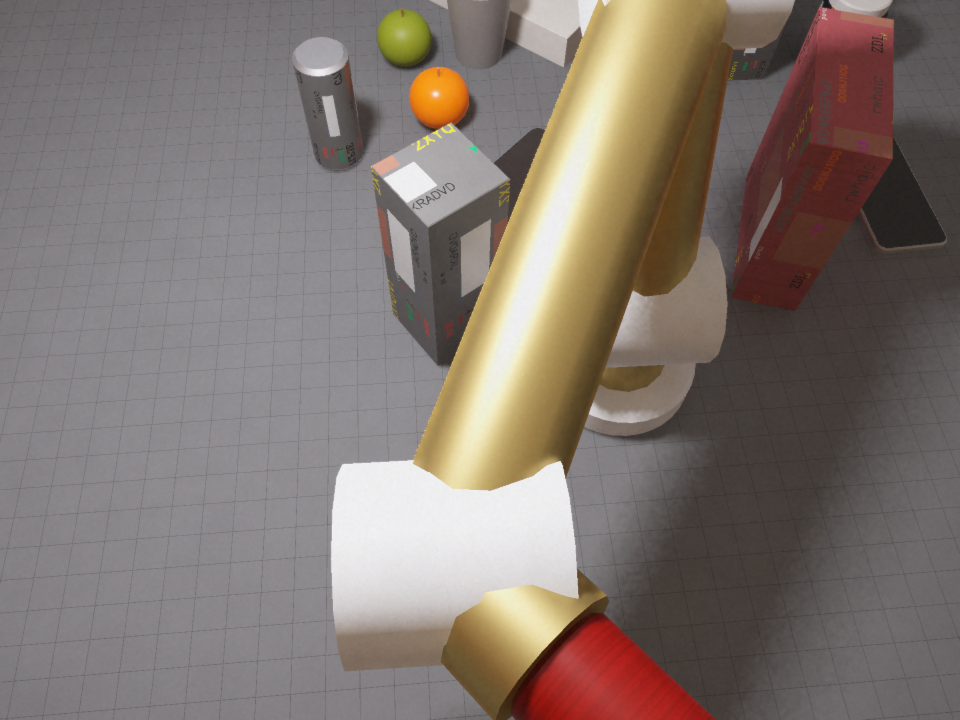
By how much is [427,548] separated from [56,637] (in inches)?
16.64

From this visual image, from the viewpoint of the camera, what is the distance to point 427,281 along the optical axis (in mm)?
640

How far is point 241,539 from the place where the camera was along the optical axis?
667 mm

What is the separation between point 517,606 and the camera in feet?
1.18

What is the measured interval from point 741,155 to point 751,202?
111 mm

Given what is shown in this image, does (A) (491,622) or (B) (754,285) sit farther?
(B) (754,285)

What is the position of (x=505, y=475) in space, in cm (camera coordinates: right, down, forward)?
(1.2, 5.5, 38.6)

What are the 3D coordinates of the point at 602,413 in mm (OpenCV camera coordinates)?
(105, 46, 689)

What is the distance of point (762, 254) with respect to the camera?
72.7 centimetres

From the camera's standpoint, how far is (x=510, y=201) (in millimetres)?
838

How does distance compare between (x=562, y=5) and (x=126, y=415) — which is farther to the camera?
(x=562, y=5)

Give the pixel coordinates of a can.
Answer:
[329, 102]

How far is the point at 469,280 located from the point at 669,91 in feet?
0.88

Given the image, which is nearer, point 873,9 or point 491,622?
point 491,622

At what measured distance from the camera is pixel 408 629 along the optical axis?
367 mm

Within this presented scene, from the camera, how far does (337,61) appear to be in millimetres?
757

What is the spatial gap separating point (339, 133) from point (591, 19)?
409mm

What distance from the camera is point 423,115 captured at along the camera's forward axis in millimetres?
866
